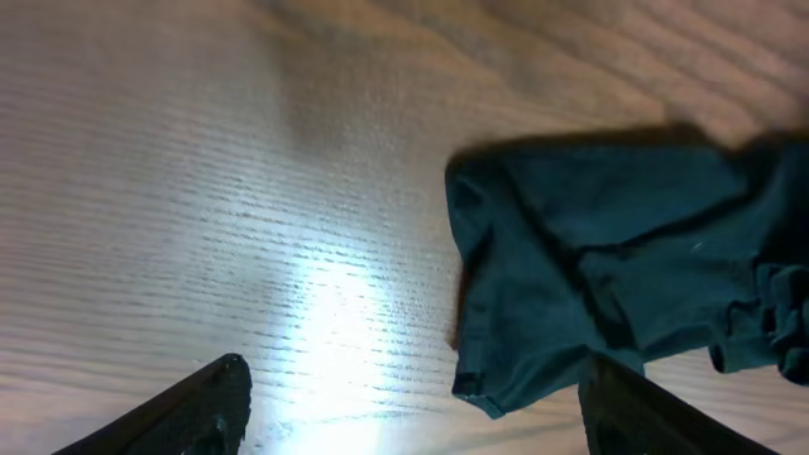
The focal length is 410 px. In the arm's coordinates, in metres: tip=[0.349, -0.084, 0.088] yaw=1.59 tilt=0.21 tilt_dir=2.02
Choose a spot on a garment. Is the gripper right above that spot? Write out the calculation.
Garment: at (633, 245)
Where the gripper would land: (364, 222)
Gap right in the image ≈ 0.130 m
Gap up in the image ≈ -0.013 m
Image right, in the arm's axes = (cos(yaw), sin(yaw)) = (cos(1.59), sin(1.59)) = (-0.019, 1.000)
Image up, in the arm's axes = (-sin(yaw), cos(yaw)) = (-1.000, -0.019)
Move = gap right * image right + gap up * image up = 0.130 * (-0.019, 1.000) + (-0.013) * (-1.000, -0.019) = (0.011, 0.130) m
Goal = tip + move = (0.349, -0.084) + (0.011, 0.130) = (0.360, 0.046) m
Distance to move = sqrt(0.011^2 + 0.130^2) = 0.130 m
Lined up (within 0.02 m)? 0.130 >= 0.02, so no
